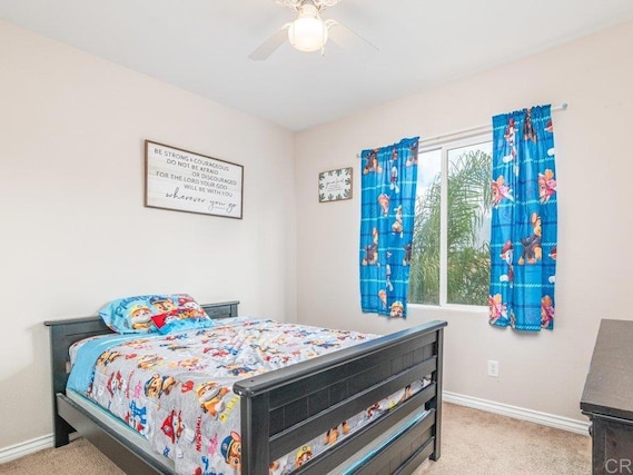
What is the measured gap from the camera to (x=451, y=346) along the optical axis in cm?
297

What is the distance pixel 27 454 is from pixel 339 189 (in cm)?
305

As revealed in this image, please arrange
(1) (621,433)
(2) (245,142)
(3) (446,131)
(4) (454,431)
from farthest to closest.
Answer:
(2) (245,142)
(3) (446,131)
(4) (454,431)
(1) (621,433)

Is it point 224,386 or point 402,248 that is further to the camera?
point 402,248

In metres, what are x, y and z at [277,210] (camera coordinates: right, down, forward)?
(-0.42, -0.29, 3.97)

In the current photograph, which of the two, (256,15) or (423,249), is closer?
(256,15)

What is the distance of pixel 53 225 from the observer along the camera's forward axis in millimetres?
2399

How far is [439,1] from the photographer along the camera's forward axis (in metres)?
2.07

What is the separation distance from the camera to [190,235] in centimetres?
316

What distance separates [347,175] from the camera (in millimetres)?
3661

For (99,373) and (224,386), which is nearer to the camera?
(224,386)

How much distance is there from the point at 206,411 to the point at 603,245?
250 centimetres

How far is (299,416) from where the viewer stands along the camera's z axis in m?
1.29

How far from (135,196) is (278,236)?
1.53 meters

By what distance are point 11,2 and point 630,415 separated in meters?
3.16

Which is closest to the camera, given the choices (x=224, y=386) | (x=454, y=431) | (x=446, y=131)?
(x=224, y=386)

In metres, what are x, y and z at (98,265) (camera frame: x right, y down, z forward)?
(-1.52, 0.19, 2.59)

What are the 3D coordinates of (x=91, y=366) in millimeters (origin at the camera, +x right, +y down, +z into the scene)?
(-1267, 727, 2088)

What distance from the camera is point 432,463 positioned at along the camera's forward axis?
2.08 meters

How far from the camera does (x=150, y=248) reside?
2.89 meters

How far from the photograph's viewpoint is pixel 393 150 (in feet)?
10.9

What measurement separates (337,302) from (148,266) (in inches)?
70.1

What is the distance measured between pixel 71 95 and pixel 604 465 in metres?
3.17
